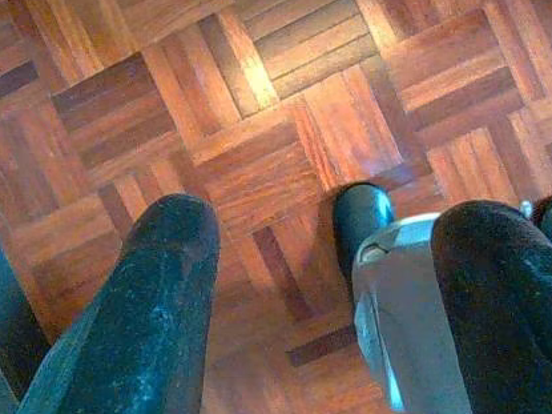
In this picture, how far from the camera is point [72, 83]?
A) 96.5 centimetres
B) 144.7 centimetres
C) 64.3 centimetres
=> C
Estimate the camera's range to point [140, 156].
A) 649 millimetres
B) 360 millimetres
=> A
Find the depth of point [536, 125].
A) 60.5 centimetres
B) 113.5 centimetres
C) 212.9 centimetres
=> A
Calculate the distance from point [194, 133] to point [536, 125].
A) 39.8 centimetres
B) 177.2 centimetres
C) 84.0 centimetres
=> A
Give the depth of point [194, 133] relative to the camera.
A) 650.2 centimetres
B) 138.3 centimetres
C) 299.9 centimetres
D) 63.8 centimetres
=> D
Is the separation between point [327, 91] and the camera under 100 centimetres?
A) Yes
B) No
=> A
